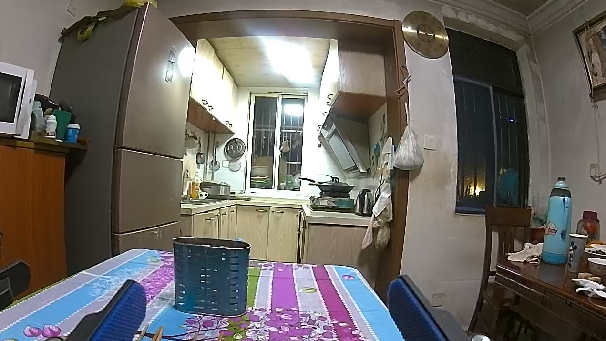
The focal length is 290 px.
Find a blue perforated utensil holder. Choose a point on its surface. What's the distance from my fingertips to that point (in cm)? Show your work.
Where the fingertips would meet: pixel (269, 281), depth ≈ 12.9 cm
Blue perforated utensil holder: pixel (209, 267), depth ≈ 52.2 cm
Ahead = object depth − fingertip depth = 52.2 − 12.9 = 39.3 cm
Right of the fingertips ≈ -10.8 cm
Down from the fingertips ≈ 8.6 cm
Straight-line distance = √(ahead² + right² + down²) = √(39.3² + (-10.8)² + 8.6²) = 41.7 cm
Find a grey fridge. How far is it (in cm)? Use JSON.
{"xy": [124, 86], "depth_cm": 105.2}
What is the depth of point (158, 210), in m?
1.364
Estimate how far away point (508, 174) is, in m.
1.622
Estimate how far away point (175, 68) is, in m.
1.373
